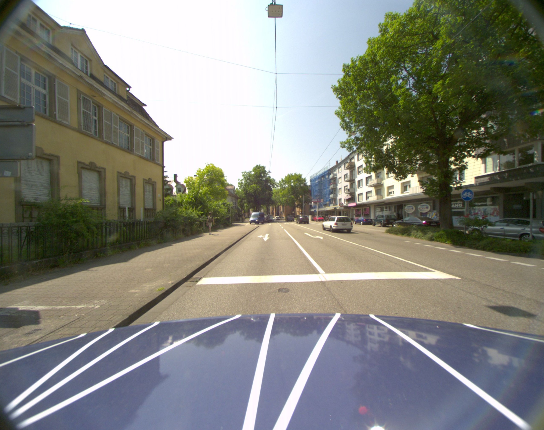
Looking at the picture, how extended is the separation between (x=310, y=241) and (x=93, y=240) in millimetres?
10872

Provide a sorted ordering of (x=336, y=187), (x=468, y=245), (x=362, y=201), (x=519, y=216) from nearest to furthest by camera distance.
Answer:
(x=468, y=245) < (x=519, y=216) < (x=362, y=201) < (x=336, y=187)

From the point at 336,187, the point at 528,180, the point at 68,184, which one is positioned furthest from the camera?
the point at 336,187

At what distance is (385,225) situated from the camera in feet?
78.7

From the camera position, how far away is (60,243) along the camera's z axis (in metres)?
6.20

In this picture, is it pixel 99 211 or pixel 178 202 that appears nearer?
pixel 99 211

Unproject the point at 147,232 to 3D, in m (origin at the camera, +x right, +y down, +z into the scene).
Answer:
(-6.84, 0.97, 10.67)

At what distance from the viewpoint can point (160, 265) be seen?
6486 mm

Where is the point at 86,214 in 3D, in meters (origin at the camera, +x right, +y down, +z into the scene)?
(-6.32, -0.02, 6.63)

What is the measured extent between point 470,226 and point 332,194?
163 feet

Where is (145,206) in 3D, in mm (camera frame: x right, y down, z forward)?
(-10003, -672, 15320)

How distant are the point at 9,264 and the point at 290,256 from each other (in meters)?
8.40

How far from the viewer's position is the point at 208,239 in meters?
13.8

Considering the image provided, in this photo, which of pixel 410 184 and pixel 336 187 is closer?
pixel 410 184

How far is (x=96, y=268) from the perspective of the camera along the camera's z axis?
6104 millimetres

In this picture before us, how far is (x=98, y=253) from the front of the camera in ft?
23.0

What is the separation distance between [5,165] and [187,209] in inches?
587

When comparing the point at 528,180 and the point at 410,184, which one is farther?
the point at 410,184

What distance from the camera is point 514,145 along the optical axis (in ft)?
41.1

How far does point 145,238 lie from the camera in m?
10.2

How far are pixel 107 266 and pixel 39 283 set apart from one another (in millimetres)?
1557

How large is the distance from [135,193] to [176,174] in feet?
133

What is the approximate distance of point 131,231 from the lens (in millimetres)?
9350
